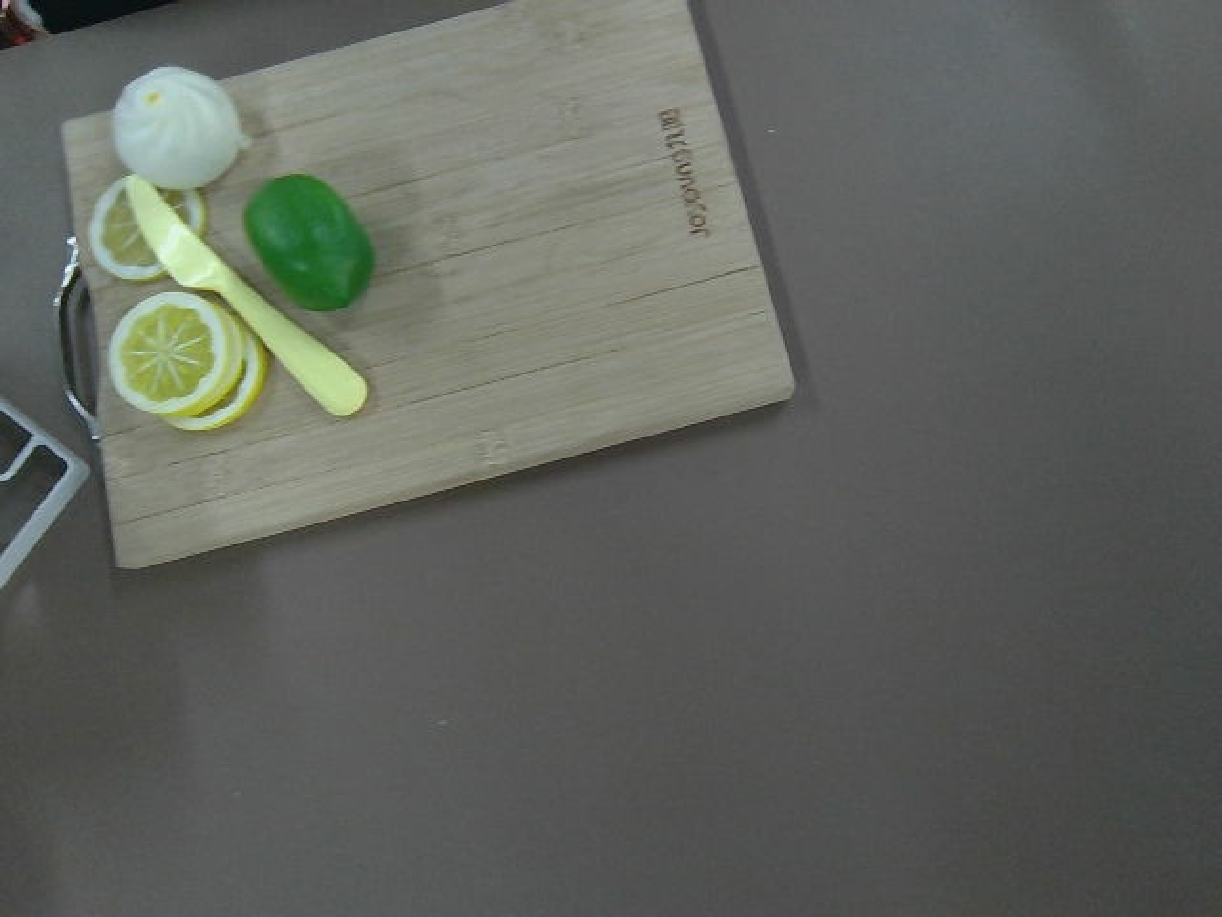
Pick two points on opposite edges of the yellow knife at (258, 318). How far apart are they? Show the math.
Real size ≈ 14.5 cm
Endpoints: (128, 200), (358, 409)
Apparent size = sqrt((358 - 128)^2 + (409 - 200)^2) = 311 px
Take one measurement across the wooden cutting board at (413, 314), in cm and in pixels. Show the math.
Real size ≈ 22.4 cm
Endpoints: (343, 47), (458, 483)
Apparent size = sqrt((458 - 343)^2 + (483 - 47)^2) = 451 px
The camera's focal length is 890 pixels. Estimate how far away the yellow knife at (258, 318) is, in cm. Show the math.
Depth = focal length * real size / apparent size = 890 * 14.5 / 311 = 41.5 cm
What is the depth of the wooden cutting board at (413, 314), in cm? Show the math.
Depth = focal length * real size / apparent size = 890 * 22.4 / 451 = 44.2 cm
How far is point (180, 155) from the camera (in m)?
0.403
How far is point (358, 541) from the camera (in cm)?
40.6
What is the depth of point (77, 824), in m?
0.389
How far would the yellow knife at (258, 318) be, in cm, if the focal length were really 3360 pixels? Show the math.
Depth = focal length * real size / apparent size = 3360 * 14.5 / 311 = 156.7 cm
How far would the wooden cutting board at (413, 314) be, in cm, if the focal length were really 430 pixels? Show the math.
Depth = focal length * real size / apparent size = 430 * 22.4 / 451 = 21.4 cm
